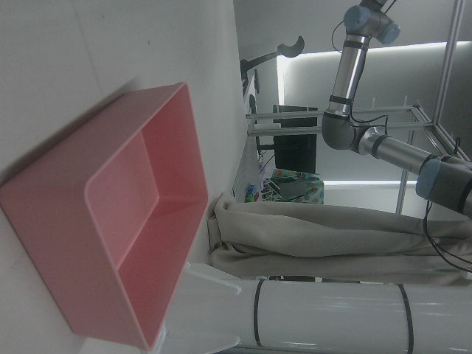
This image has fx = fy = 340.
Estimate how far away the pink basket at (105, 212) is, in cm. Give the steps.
True size ≈ 25.3 cm
Edges: (82, 126), (175, 287)
Size in pixels = √((175 − 82)² + (287 − 126)²) = 186 px
Depth = focal length × true size ÷ size in pixels = 340 × 25.3 ÷ 186 = 46.2 cm
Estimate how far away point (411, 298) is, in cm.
59.3
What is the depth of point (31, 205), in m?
0.31
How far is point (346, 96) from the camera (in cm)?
117.9
